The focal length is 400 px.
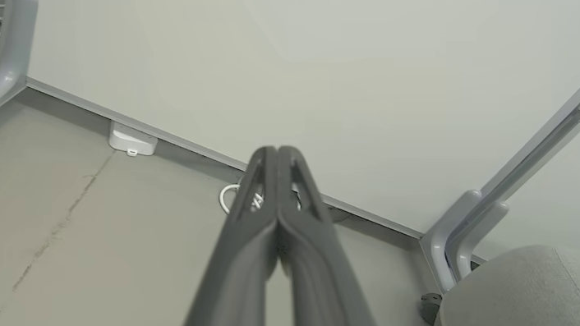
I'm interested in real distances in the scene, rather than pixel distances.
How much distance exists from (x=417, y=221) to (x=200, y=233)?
0.51 m

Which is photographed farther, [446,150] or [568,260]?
[446,150]

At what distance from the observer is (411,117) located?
790 mm

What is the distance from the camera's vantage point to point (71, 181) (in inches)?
28.21

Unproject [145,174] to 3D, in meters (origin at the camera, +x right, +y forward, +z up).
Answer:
(-0.292, 0.816, -0.023)

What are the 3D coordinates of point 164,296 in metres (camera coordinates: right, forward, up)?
(-0.197, 0.645, -0.209)

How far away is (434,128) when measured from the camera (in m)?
0.80

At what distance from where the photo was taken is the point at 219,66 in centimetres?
73.0

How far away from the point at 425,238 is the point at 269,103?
20.34 inches

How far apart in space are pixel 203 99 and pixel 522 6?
59.3cm

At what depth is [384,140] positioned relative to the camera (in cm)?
82.5

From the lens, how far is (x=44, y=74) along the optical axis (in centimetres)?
74.2

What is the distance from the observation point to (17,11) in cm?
65.9

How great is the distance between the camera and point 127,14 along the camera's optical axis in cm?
67.3

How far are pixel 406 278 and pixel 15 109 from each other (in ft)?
3.00

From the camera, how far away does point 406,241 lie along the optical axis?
1.07m

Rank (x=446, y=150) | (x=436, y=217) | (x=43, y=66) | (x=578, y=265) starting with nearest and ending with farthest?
(x=578, y=265)
(x=43, y=66)
(x=446, y=150)
(x=436, y=217)

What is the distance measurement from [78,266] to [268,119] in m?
0.41

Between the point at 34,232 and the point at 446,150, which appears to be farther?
the point at 446,150

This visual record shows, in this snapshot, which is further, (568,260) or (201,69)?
(201,69)

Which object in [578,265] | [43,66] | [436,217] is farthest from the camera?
[436,217]

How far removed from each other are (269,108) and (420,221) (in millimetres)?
459

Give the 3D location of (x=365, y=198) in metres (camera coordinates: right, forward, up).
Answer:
(0.172, 0.915, -0.078)
